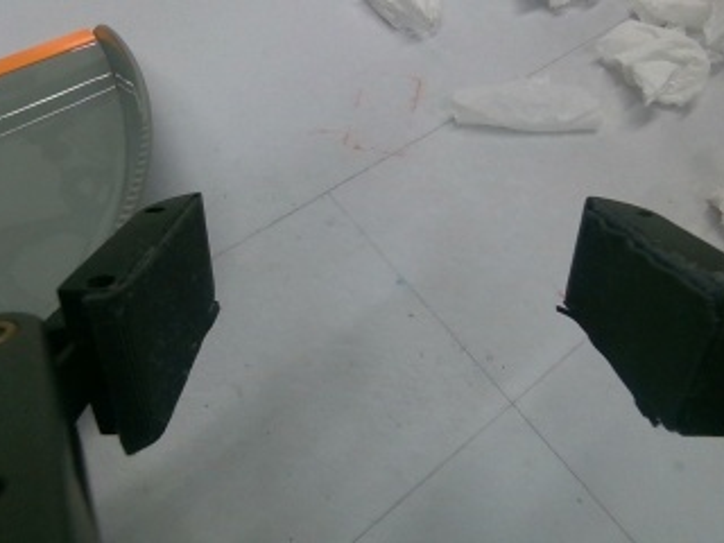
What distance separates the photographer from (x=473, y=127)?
19.2 centimetres

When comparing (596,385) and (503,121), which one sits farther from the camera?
(503,121)

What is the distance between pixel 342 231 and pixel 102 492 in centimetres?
10.3

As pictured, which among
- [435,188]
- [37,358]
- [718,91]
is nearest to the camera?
[37,358]

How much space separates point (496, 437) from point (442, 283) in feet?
0.163

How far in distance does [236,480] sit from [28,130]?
0.499 feet

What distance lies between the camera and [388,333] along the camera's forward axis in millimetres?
153

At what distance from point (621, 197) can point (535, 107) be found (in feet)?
0.163

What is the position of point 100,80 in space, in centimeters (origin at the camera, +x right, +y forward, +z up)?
(-10.3, 19.3, 7.6)

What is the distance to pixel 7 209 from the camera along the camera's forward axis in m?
0.167

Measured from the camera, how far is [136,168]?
14.4 cm

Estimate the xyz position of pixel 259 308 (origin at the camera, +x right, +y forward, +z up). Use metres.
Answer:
(-0.032, 0.155, -0.012)

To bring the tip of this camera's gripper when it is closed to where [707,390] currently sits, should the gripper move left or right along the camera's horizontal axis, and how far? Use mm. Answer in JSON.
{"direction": "right", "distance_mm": 47}

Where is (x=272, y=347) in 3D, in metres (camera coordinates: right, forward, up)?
(-0.027, 0.149, -0.023)

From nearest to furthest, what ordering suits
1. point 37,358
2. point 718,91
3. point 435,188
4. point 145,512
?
point 37,358, point 145,512, point 435,188, point 718,91

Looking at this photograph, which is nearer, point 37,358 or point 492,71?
point 37,358

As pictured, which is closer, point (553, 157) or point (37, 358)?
point (37, 358)

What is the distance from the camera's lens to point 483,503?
0.132m

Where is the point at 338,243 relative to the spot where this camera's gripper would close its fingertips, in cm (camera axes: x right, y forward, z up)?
(-1.3, 5.9, 0.5)

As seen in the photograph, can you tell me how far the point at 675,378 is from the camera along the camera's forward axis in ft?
0.248

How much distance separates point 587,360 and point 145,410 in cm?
12.6

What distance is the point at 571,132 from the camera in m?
0.193

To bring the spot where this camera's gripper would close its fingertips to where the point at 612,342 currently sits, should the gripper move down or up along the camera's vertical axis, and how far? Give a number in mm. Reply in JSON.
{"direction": "down", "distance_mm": 18}

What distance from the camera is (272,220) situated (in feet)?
0.558

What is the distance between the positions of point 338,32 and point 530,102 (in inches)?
3.48

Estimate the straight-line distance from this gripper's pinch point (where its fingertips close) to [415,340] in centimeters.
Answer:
5.3

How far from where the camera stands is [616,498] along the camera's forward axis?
133 millimetres
